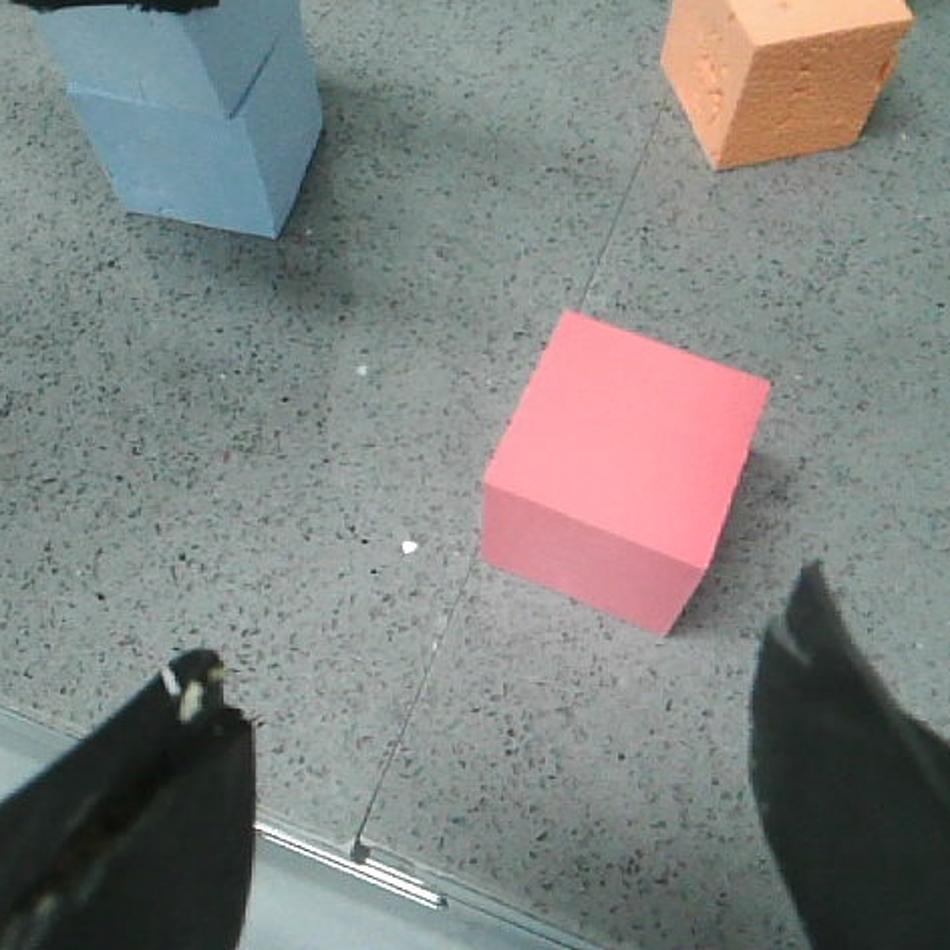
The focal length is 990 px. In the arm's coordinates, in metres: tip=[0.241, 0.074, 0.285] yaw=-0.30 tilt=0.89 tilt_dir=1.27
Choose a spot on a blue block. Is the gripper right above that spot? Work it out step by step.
Blue block: pixel (210, 170)
Going straight down, the gripper lands at: (503, 893)
Offset right in the picture ≈ -0.095 m
Offset up in the picture ≈ 0.226 m
Picture right, in the arm's axes = (cos(yaw), sin(yaw)) = (cos(-0.30), sin(-0.30)) = (0.955, -0.296)
Picture up, in the arm's axes = (-sin(yaw), cos(yaw)) = (0.296, 0.955)
Move = offset right × picture right + offset up × picture up = -0.095 × (0.955, -0.296) + 0.226 × (0.296, 0.955) = (-0.024, 0.244) m
Goal = tip + move = (0.241, 0.074) + (-0.024, 0.244) = (0.217, 0.318) m
Distance to move = √((-0.024)² + 0.244²) = 0.245 m
Lined up (within 0.02 m)? 0.245 ≥ 0.02, so no
